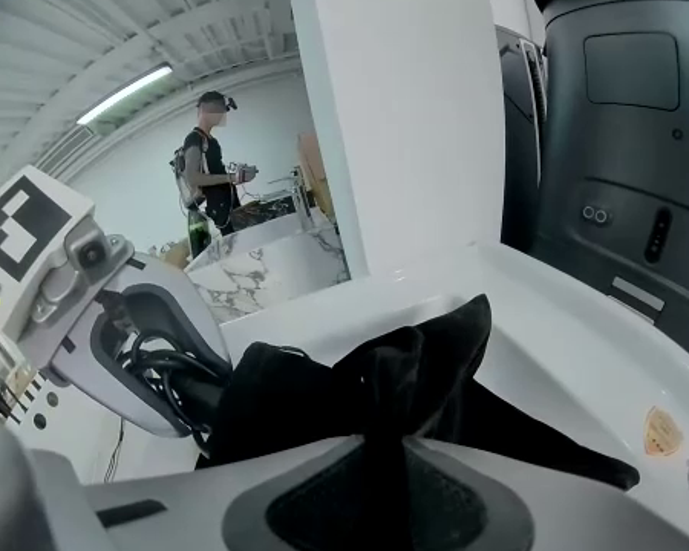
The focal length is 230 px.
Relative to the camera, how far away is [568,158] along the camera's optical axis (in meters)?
0.299

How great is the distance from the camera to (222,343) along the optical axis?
14.9 centimetres

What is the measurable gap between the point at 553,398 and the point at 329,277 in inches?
22.33

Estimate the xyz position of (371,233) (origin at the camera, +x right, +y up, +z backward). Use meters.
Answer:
(0.034, 0.055, -0.303)

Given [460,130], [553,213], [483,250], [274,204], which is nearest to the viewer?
[460,130]

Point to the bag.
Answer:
[394,374]

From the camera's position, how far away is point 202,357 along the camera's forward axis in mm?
141

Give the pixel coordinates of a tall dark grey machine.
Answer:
(671, 158)

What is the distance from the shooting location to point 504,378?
0.183m

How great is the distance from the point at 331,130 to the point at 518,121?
651 millimetres

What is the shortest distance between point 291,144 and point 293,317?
3.327 metres

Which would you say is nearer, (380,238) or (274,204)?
(380,238)

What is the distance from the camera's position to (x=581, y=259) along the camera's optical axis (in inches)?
12.34

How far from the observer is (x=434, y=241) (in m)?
0.324

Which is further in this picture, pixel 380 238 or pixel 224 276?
pixel 224 276

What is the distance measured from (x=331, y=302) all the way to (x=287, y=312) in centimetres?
5.8

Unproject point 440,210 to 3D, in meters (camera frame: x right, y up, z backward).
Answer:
(0.130, 0.095, -0.308)

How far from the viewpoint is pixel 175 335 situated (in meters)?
0.145

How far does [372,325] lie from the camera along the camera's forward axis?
0.262 metres
